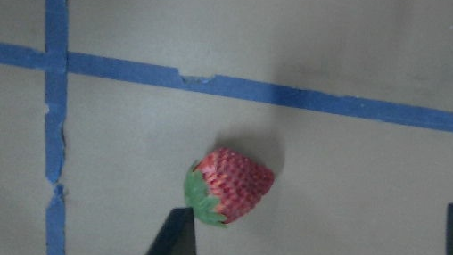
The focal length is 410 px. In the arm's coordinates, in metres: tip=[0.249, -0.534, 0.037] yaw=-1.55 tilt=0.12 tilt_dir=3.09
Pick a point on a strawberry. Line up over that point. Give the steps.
Strawberry: at (226, 185)
Where the gripper would land: (313, 171)
Error right in the image ≈ -0.037 m
Error up in the image ≈ 0.008 m, ignoring height (the point only appears below the landing spot because of the viewpoint)
Image right, in the arm's axes = (cos(yaw), sin(yaw)) = (cos(-1.55), sin(-1.55)) = (0.021, -1.000)
Image up, in the arm's axes = (-sin(yaw), cos(yaw)) = (1.000, 0.021)
Move = error right × image right + error up × image up = -0.037 × (0.021, -1.000) + 0.008 × (1.000, 0.021) = (0.007, 0.037) m
Goal = tip + move = (0.249, -0.534) + (0.007, 0.037) = (0.256, -0.497) m
Distance to move = √(0.007² + 0.037²) = 0.038 m
Already lined up (within 0.02 m)? 0.038 ≥ 0.02, so no
